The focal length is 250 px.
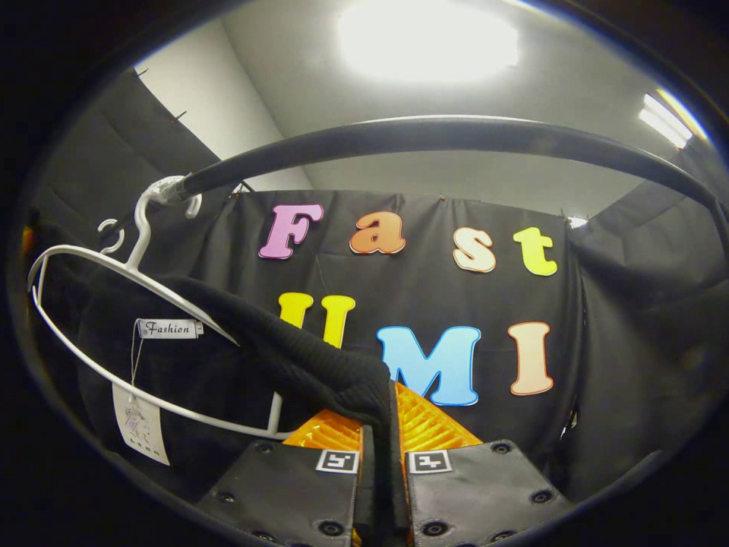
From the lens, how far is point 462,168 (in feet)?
7.071

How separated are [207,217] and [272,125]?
66.51 inches

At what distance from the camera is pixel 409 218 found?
102.6 cm

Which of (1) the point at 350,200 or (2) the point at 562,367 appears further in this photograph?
(1) the point at 350,200

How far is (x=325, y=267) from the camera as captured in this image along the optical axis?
3.020ft

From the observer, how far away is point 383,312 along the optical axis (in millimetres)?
795

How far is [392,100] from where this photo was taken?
1.528 metres

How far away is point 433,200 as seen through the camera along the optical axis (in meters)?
1.084

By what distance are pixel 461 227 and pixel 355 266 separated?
49.1 cm

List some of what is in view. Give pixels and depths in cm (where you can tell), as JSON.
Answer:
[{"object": "small neck label", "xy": [170, 328]}, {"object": "tag", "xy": [139, 422]}, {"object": "rail", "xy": [441, 137], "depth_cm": 7.9}, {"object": "hanger", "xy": [122, 334]}, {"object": "garment", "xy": [289, 357], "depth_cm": 14.0}]

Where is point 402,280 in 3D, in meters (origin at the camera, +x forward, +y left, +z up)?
(0.850, -0.136, -0.029)

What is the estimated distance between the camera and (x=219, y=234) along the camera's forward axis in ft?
3.392

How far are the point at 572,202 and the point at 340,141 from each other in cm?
324.2

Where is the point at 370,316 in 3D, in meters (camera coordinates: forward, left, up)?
(0.793, -0.021, -0.161)

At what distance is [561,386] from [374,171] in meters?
2.624

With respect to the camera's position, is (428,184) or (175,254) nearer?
(175,254)

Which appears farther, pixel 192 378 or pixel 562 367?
pixel 562 367

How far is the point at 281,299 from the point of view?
865 millimetres
